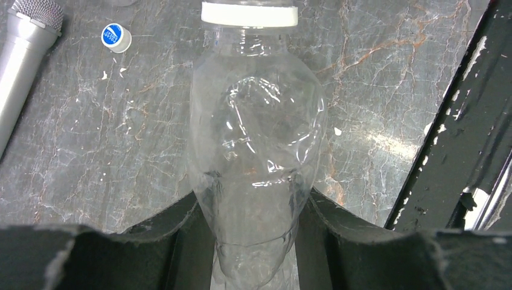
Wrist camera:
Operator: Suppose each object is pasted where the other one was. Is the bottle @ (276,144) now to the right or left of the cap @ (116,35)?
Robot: left
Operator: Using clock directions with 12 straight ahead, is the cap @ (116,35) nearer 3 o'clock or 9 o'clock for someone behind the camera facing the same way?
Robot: 9 o'clock
